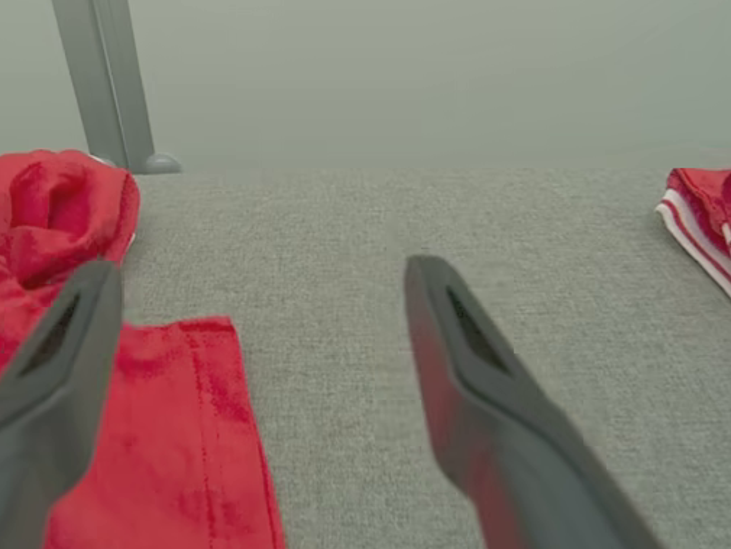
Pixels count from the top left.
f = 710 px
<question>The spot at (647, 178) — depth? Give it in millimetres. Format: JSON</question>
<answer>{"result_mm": 394}</answer>
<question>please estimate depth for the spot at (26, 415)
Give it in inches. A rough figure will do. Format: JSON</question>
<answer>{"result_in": 3}</answer>
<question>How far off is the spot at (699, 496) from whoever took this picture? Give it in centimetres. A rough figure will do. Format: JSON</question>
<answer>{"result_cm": 23}</answer>
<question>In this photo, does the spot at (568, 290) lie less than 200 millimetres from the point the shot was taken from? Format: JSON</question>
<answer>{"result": false}</answer>
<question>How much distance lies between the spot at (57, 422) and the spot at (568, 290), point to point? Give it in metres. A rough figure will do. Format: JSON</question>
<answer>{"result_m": 0.26}</answer>
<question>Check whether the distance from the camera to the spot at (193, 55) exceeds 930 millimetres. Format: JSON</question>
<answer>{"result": false}</answer>
